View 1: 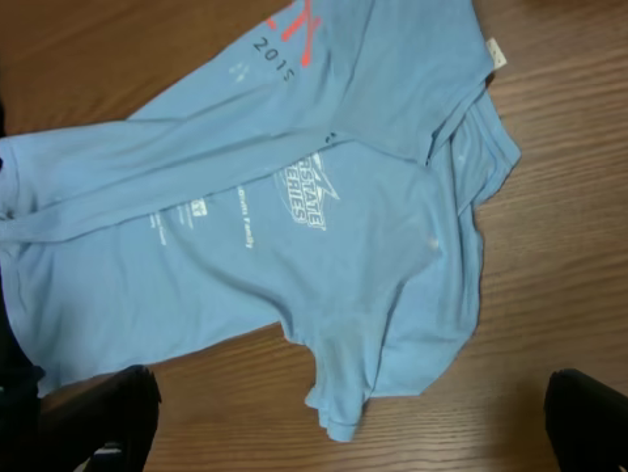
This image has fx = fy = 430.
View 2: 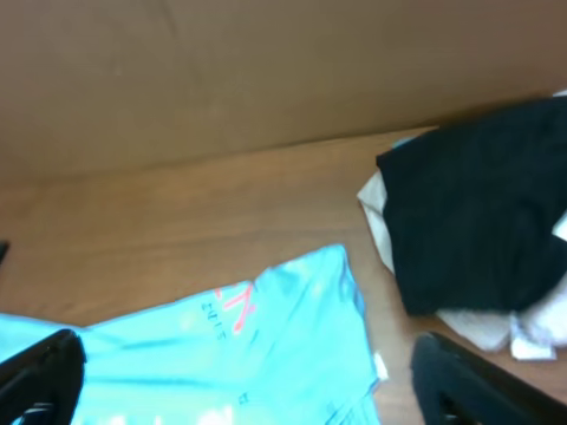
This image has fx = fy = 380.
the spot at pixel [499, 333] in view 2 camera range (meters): 0.43
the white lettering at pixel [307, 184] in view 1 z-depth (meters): 0.44
